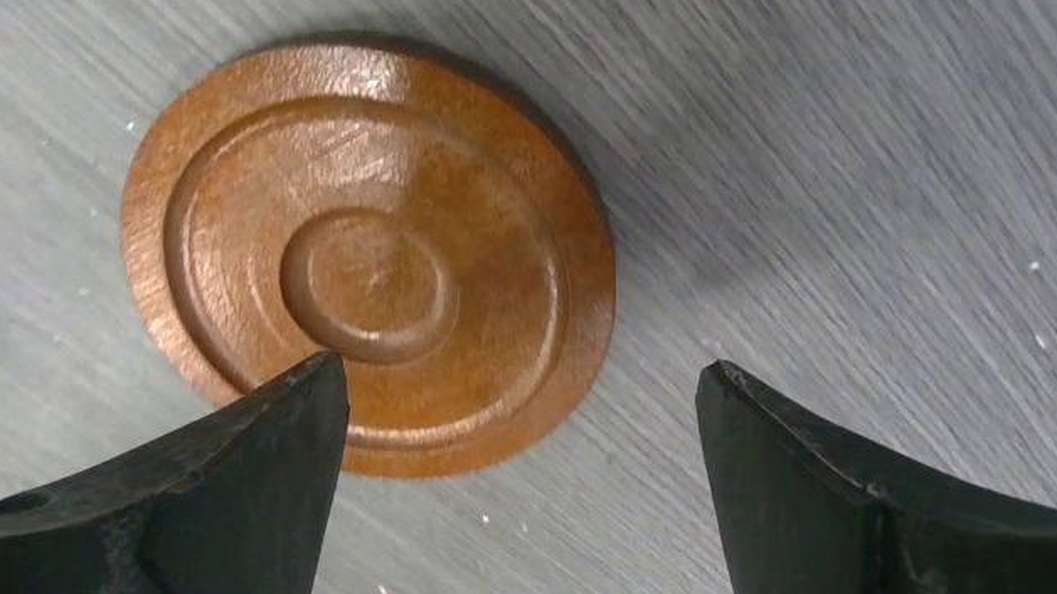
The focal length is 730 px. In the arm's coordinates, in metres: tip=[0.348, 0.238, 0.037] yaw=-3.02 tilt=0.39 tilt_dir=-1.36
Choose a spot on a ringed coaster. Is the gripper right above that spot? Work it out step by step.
Ringed coaster: at (362, 212)
Going straight down, the gripper lands at: (524, 329)
Gap right in the picture ≈ -0.034 m
Gap up in the picture ≈ 0.026 m
Picture right, in the arm's axes = (cos(yaw), sin(yaw)) = (cos(-3.02), sin(-3.02)) = (-0.993, -0.121)
Picture up, in the arm's axes = (-sin(yaw), cos(yaw)) = (0.121, -0.993)
Move = gap right × picture right + gap up × picture up = -0.034 × (-0.993, -0.121) + 0.026 × (0.121, -0.993) = (0.037, -0.022) m
Goal = tip + move = (0.348, 0.238) + (0.037, -0.022) = (0.385, 0.216) m
Distance to move = √(0.037² + (-0.022)²) = 0.043 m
Lined up (within 0.02 m)? 0.043 ≥ 0.02, so no
